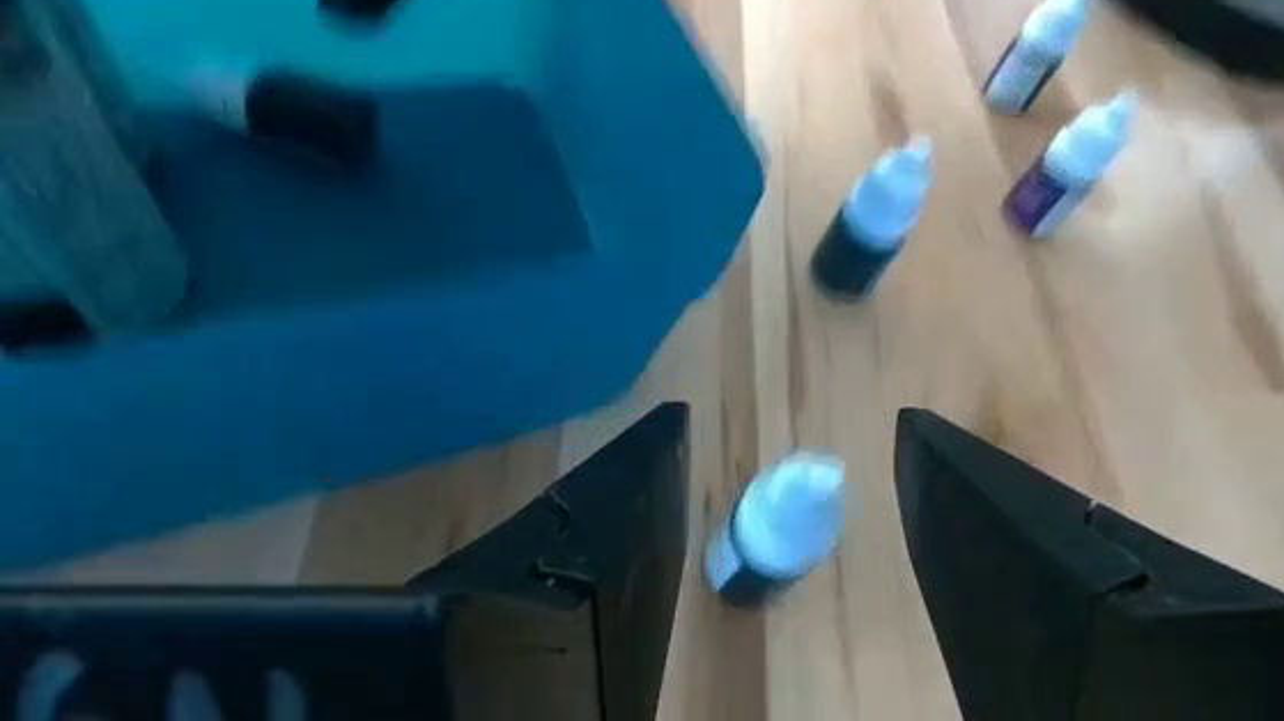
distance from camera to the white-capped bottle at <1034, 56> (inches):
9.9
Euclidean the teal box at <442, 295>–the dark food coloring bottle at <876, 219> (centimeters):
10.4
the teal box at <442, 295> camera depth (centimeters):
10.8
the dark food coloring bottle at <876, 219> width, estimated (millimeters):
16
